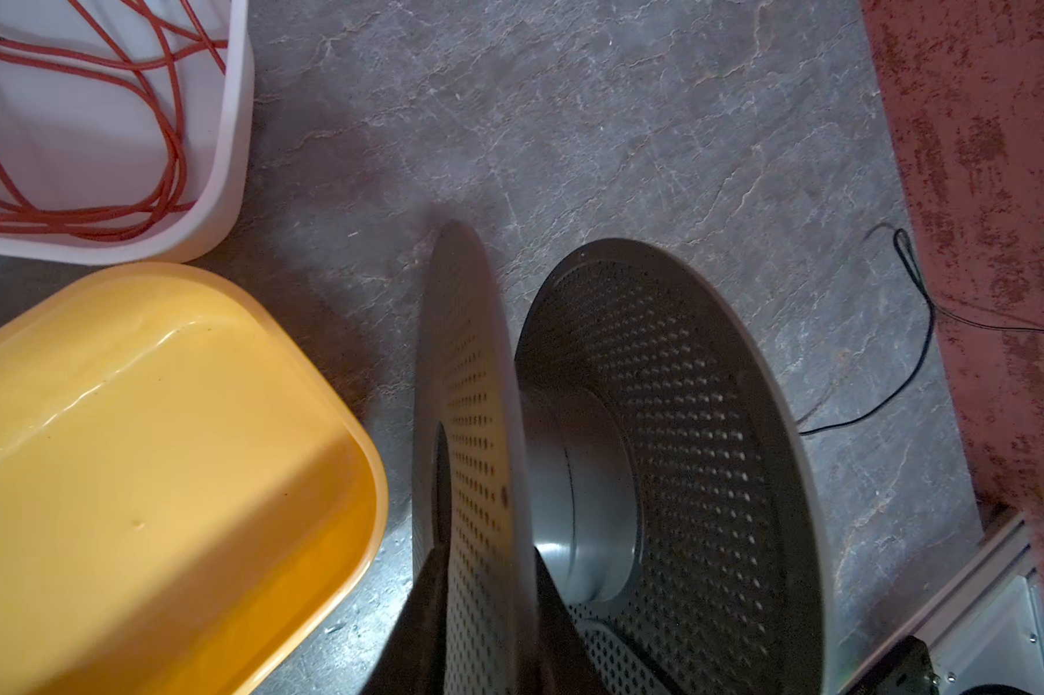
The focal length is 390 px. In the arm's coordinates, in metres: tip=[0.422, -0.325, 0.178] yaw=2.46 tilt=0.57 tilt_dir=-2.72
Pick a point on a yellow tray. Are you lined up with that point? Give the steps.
Yellow tray: pixel (159, 501)
Spot straight below the gripper: (406, 440)
Offset right in the picture: about -0.132 m
Offset up in the picture: about -0.023 m
Picture right, in the arm's axes = (cos(yaw), sin(yaw)) = (cos(2.46), sin(2.46)) = (-0.777, 0.630)
Picture up, in the arm's axes = (-sin(yaw), cos(yaw)) = (-0.630, -0.777)
Move = offset right * picture right + offset up * picture up = -0.132 * (-0.777, 0.630) + (-0.023) * (-0.630, -0.777) = (0.117, -0.065) m
Goal = tip + move = (0.422, -0.325) + (0.117, -0.065) = (0.539, -0.390) m
Length of the move = sqrt(0.117^2 + (-0.065)^2) = 0.134 m
Lined up (within 0.02 m)? 0.134 >= 0.02, so no
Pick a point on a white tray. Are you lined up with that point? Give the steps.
White tray: pixel (74, 134)
Spot straight below the gripper: (406, 440)
Offset right in the picture: about -0.171 m
Offset up in the picture: about 0.156 m
Picture right, in the arm's axes = (cos(yaw), sin(yaw)) = (cos(2.46), sin(2.46)) = (-0.777, 0.630)
Picture up, in the arm's axes = (-sin(yaw), cos(yaw)) = (-0.630, -0.777)
Move = offset right * picture right + offset up * picture up = -0.171 * (-0.777, 0.630) + 0.156 * (-0.630, -0.777) = (0.035, -0.229) m
Goal = tip + move = (0.422, -0.325) + (0.035, -0.229) = (0.457, -0.554) m
Length of the move = sqrt(0.035^2 + (-0.229)^2) = 0.232 m
Lined up (within 0.02 m)? 0.232 >= 0.02, so no
